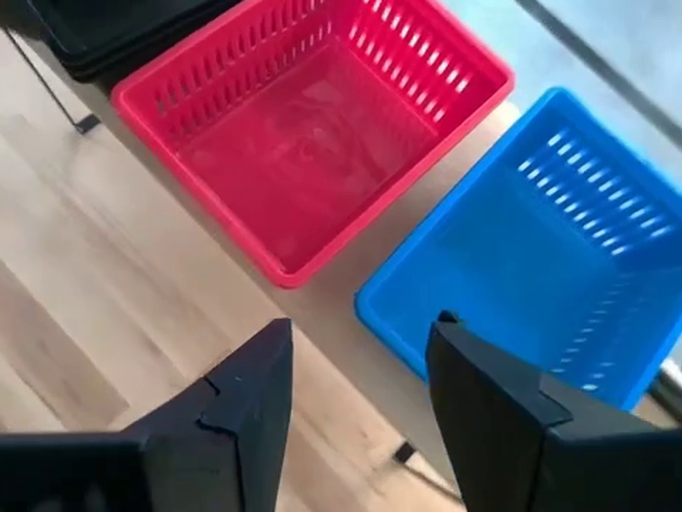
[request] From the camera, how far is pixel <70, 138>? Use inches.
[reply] Close to 15.4 in.
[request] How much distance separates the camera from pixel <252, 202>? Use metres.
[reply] The camera is 0.245 m from pixel <252, 202>.
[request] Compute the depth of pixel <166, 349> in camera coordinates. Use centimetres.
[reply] Its depth is about 36.2 cm.
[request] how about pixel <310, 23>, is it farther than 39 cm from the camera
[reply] no
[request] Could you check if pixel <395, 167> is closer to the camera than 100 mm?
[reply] no
